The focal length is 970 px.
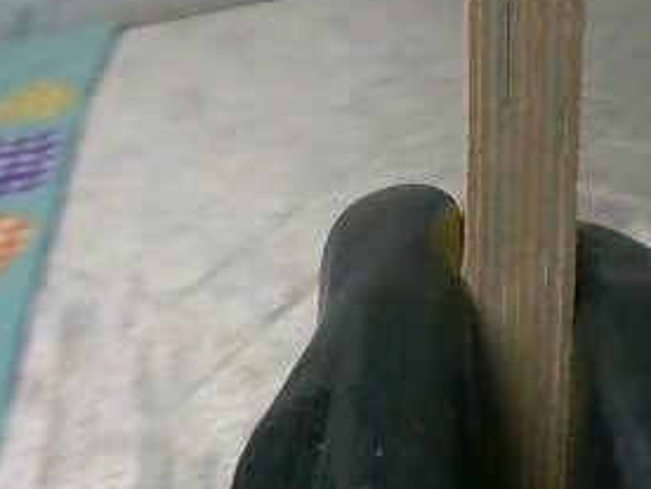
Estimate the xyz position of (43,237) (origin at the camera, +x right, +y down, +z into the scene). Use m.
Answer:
(-0.271, -0.008, 0.972)

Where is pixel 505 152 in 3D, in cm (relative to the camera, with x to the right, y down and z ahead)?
(1.5, -0.8, 7.8)

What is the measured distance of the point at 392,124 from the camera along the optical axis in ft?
3.377

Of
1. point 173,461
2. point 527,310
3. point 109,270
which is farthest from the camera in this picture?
point 109,270

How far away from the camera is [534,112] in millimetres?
77

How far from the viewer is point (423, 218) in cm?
8.9

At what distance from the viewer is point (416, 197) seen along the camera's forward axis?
3.72 inches

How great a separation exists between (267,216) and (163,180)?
15.6 cm

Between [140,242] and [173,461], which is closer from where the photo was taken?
[173,461]

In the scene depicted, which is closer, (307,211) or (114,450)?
(114,450)

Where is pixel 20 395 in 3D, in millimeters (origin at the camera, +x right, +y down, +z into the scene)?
(-232, 115, 777)

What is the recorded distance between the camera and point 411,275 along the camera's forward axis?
0.080 meters

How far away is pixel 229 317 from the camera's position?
804mm

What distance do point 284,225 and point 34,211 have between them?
28.0cm

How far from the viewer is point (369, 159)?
97.3 cm

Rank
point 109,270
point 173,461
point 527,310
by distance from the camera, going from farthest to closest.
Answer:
point 109,270 > point 173,461 > point 527,310

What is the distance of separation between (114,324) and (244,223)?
15.9 cm

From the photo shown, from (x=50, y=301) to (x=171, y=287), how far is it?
109 millimetres

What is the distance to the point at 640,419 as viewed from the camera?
2.57 inches

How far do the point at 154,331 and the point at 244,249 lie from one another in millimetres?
121

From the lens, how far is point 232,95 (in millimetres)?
1169

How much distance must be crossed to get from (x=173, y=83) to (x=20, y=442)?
0.612 m

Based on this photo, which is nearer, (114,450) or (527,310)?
(527,310)
